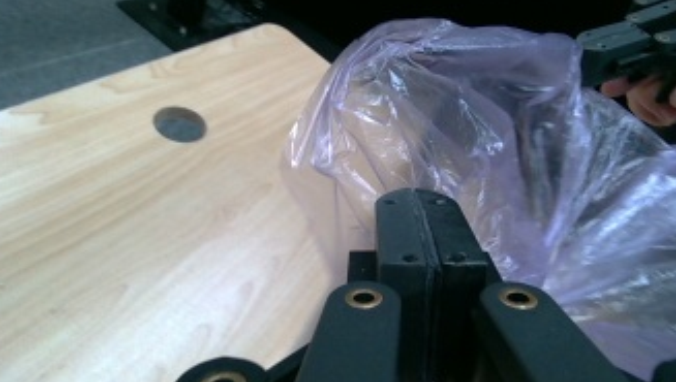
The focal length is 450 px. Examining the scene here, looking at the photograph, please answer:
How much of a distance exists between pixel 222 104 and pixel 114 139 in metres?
0.12

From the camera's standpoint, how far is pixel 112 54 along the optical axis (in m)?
1.43

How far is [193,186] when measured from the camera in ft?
1.36

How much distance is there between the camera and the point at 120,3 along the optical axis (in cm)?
159.5

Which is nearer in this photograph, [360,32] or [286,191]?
[286,191]

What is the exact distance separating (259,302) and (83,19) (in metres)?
1.47

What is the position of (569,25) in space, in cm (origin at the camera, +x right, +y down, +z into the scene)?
(56.0, -40.0, 104.7)

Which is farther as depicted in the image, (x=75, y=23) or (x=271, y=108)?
(x=75, y=23)

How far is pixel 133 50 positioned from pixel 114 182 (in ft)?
4.12

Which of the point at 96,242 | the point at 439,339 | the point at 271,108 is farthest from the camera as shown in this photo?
the point at 271,108

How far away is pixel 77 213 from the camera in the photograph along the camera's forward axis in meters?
0.36

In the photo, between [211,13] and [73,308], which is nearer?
[73,308]

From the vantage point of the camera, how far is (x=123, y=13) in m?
1.57

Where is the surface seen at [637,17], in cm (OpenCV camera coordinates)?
(17.6, -10.2, 25.1)

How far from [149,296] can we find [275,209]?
5.36 inches

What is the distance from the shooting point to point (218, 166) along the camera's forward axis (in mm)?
439

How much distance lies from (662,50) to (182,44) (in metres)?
1.54

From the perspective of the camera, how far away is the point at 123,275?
1.118ft

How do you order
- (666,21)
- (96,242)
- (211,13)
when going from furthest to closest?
1. (211,13)
2. (96,242)
3. (666,21)

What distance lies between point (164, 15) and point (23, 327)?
60.62 inches

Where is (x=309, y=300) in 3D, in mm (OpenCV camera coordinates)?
(-24, 93, 382)

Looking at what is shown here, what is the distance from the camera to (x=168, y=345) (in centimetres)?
32.0

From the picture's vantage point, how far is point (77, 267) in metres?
0.33
